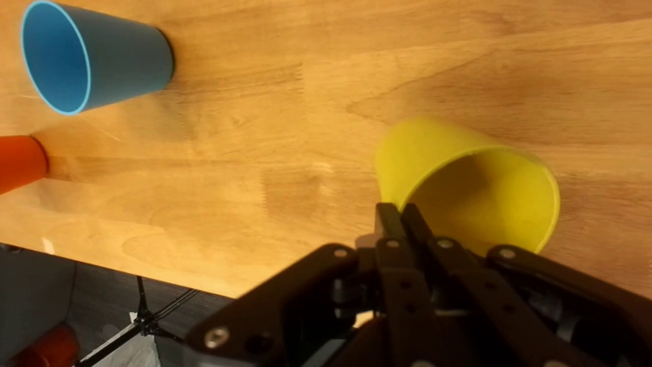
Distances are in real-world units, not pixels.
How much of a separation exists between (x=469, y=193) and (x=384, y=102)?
0.09 meters

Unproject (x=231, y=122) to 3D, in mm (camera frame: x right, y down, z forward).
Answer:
(-82, -54, 318)

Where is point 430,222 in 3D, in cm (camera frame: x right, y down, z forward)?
(5.7, 2.0, 20.8)

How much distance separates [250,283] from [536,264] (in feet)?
0.98

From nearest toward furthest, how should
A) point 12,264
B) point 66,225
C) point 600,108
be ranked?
1. point 600,108
2. point 66,225
3. point 12,264

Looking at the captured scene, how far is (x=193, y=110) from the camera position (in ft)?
1.09

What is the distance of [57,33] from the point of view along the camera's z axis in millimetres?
285

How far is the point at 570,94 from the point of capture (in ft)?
0.67

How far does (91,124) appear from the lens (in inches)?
15.96

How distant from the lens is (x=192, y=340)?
82 mm

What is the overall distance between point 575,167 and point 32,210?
63.7 cm

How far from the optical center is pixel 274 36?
0.902 ft

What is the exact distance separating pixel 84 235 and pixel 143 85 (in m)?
0.28

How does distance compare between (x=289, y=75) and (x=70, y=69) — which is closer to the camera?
(x=289, y=75)

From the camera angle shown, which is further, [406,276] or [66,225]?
[66,225]

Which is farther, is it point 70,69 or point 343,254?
point 70,69

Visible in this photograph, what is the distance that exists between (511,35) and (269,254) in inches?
9.99

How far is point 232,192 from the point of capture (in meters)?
0.34

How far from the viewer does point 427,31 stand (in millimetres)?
228

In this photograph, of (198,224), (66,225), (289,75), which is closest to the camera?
(289,75)

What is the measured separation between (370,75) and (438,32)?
0.163 ft

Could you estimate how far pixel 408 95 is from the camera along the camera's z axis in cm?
24.5

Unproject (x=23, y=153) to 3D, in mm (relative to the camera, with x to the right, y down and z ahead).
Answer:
(-359, -38, 442)
